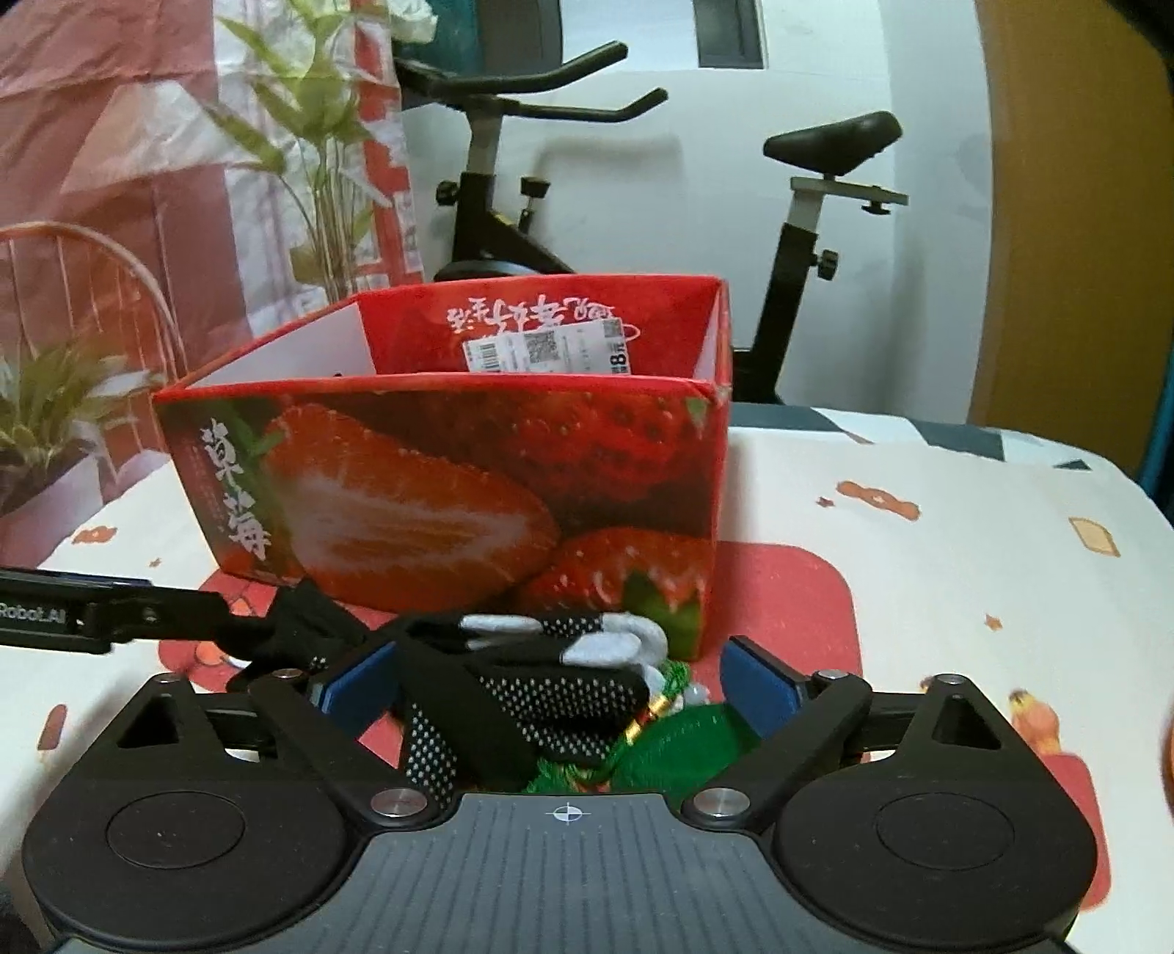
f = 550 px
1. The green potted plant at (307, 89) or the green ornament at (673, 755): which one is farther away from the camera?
the green potted plant
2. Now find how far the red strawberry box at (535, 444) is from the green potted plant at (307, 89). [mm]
725 mm
